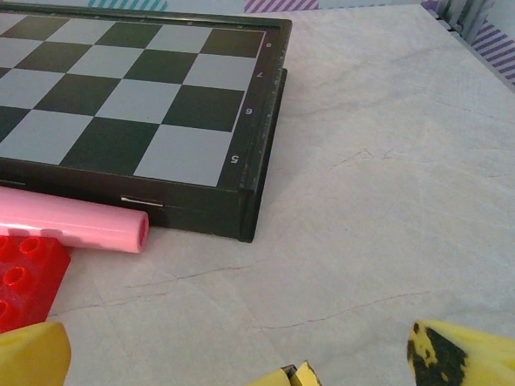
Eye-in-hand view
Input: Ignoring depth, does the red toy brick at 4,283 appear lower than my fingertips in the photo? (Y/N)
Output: N.
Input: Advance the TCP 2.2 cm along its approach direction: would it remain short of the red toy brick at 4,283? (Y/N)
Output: Y
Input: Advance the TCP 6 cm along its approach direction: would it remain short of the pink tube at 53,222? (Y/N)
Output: Y
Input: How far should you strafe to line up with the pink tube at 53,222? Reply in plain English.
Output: Just about 9.0 cm to the left.
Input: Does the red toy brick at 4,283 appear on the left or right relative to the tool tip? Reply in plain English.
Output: Confirmed: left.
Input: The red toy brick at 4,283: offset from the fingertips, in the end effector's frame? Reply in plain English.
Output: Shift 10.3 cm to the left, 2.4 cm down and 5.3 cm forward.
